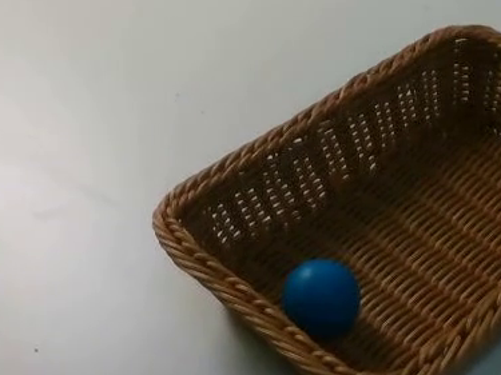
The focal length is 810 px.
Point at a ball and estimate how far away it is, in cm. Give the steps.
Location: (321, 295)
Edge pixels: (282, 288), (360, 308)
Size in pixels = √((360 - 282)² + (308 - 288)²) = 81 px
Actual size ≈ 4.5 cm
Depth = focal length × actual size / size in pixels = 810 × 4.5 / 81 = 45.0 cm
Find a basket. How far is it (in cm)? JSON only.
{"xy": [254, 154], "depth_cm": 50.1}
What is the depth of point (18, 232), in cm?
54.6
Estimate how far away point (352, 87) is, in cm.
54.4
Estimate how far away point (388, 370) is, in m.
0.462
